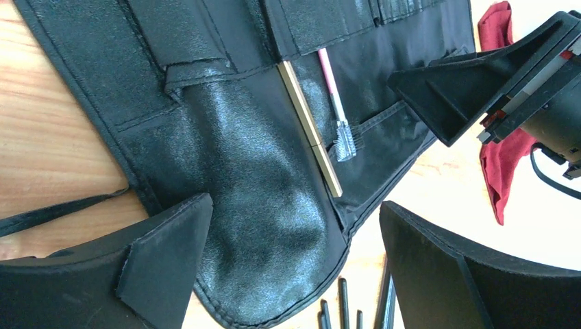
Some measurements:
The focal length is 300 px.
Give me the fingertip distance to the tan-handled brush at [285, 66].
8.5cm
